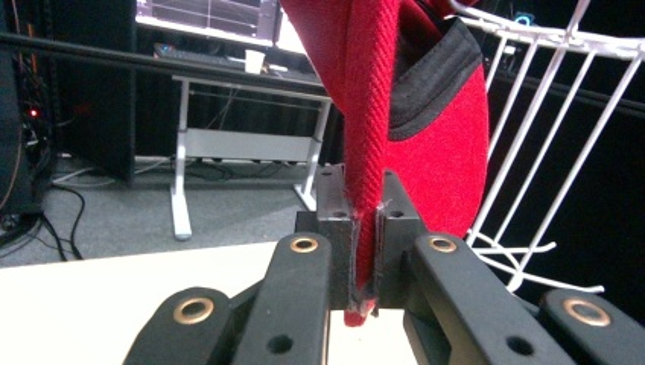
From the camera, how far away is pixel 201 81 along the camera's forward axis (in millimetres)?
1015

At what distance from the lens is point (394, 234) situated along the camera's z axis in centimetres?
8.2

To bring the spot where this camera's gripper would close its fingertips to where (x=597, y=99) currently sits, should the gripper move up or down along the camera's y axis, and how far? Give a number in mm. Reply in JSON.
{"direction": "up", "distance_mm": 256}

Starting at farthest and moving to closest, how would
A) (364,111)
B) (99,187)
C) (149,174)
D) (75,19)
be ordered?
(149,174) → (99,187) → (75,19) → (364,111)

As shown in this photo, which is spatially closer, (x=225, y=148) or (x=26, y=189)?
(x=26, y=189)

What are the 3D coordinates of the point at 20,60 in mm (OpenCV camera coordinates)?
(-1234, -502, 1342)

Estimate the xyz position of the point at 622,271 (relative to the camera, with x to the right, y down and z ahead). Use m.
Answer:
(0.917, 0.270, 1.001)

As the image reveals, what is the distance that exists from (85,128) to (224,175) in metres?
0.770

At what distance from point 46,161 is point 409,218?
6.259 ft

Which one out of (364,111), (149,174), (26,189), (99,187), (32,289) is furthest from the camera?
(149,174)

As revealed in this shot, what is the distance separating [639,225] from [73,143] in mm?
2304

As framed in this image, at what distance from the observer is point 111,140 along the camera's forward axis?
1.498 metres

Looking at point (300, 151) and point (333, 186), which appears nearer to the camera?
point (333, 186)

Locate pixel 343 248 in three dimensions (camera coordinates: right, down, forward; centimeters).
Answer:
(0.5, 1.6, 8.2)

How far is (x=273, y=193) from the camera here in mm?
2047

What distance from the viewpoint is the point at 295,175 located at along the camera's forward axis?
2333 mm

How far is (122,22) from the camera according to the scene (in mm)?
1249

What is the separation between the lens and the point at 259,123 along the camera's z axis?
79.55 inches

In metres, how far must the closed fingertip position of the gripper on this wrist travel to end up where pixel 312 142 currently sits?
1.854

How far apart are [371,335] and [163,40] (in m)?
1.439

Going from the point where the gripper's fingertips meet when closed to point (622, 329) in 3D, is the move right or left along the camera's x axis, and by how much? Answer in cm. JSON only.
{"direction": "right", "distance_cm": 3.8}

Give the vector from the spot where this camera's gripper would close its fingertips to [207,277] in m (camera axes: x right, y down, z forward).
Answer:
(-0.179, 0.132, 0.372)

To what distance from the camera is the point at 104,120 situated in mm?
1481

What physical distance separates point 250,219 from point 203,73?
35.47 inches

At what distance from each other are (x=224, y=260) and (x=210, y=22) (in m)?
1.240

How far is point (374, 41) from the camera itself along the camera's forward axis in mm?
76

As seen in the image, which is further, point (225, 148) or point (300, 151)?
point (300, 151)
